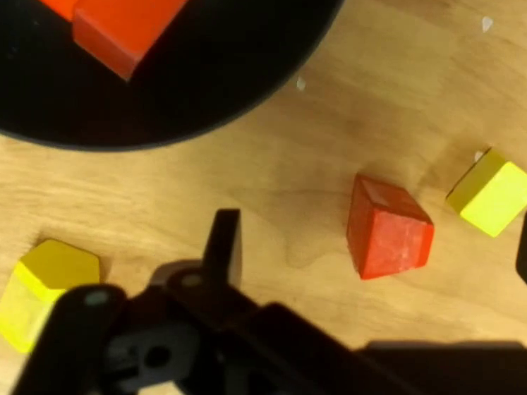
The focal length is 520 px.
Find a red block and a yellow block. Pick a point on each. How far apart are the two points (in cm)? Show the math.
Red block: at (392, 233), depth ≈ 24.2 cm
Yellow block: at (495, 195), depth ≈ 26.5 cm
Offset in the image plane ≈ 6.0 cm
Depth offset = 26.5 - 24.2 = 2.3 cm
Distance = √(offset in the image plane² + depth offset²) = √(6.0² + 2.3²) = 6.4 cm
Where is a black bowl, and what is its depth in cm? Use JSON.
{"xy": [255, 34], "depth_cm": 20.0}
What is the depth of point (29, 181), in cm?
25.0
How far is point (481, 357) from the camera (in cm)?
9.3
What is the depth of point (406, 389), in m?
0.074
